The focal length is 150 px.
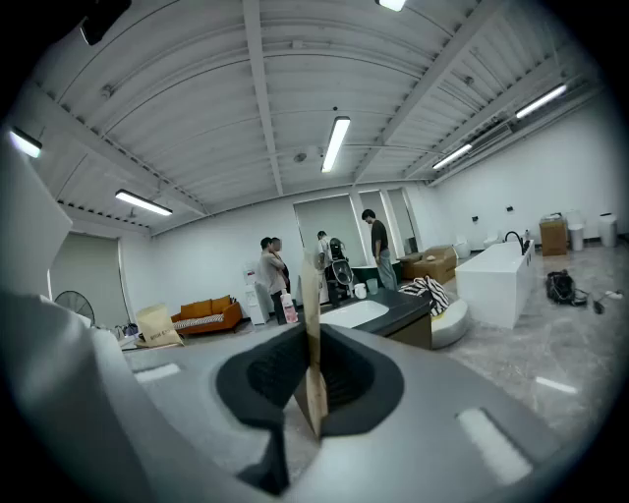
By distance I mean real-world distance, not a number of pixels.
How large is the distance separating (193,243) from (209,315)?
1849 mm

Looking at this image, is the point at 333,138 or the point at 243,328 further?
the point at 243,328

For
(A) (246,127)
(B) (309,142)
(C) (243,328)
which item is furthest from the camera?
(C) (243,328)

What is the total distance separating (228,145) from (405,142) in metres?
3.292

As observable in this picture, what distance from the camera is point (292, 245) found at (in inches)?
140.32

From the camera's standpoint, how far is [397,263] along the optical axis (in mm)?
3232

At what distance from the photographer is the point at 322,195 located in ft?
12.462

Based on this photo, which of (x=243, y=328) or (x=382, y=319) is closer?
(x=382, y=319)

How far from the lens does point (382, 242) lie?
259.6 cm

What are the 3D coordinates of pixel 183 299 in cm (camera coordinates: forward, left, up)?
(295.9, 340.7, -124.3)

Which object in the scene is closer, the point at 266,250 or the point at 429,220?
the point at 266,250

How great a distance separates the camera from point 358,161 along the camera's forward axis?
9.893 ft

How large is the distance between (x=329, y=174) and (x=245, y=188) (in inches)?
78.07

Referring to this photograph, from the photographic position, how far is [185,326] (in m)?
2.372

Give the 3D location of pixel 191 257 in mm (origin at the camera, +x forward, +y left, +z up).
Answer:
(3101, 3153, -181)

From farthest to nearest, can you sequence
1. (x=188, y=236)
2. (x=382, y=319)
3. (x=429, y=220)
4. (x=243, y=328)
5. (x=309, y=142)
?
1. (x=429, y=220)
2. (x=188, y=236)
3. (x=243, y=328)
4. (x=309, y=142)
5. (x=382, y=319)

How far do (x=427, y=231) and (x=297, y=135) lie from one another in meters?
4.607

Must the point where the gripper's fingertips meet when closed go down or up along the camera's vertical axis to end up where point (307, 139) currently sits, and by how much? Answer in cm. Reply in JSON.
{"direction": "up", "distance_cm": 181.5}

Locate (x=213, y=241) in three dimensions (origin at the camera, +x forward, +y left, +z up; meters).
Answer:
(3.239, 2.524, 0.235)

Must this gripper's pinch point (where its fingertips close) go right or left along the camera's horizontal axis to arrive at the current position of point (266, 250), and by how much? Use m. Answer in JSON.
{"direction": "left", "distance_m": 0.812}

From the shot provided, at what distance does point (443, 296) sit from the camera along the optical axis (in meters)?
1.329

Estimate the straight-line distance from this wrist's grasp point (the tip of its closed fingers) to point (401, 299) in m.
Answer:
0.908

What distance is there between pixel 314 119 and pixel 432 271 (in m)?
3.255

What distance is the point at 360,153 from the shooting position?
2708mm

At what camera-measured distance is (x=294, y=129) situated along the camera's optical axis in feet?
5.748

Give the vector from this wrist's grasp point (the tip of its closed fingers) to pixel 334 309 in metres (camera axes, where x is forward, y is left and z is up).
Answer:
(0.855, -0.130, -0.348)

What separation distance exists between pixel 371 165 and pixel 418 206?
2233 millimetres
